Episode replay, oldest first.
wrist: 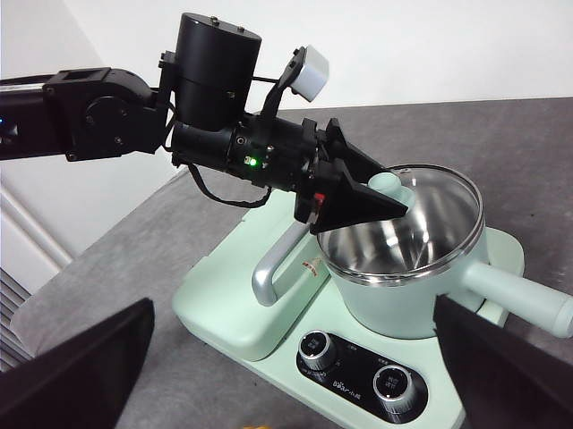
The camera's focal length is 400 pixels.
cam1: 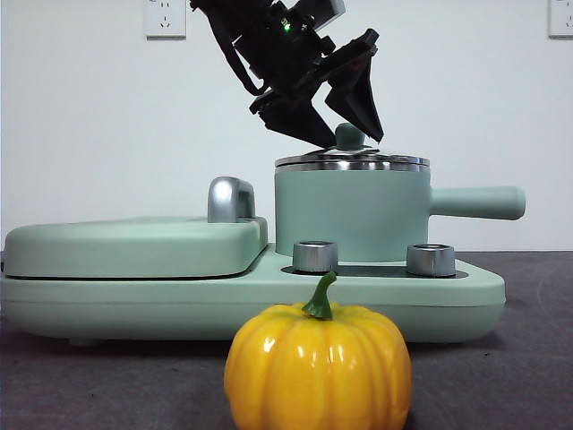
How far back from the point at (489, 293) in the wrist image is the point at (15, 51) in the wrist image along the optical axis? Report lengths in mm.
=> 889
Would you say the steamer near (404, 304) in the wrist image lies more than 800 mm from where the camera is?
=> No.
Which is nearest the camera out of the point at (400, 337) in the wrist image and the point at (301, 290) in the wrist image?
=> point at (400, 337) in the wrist image
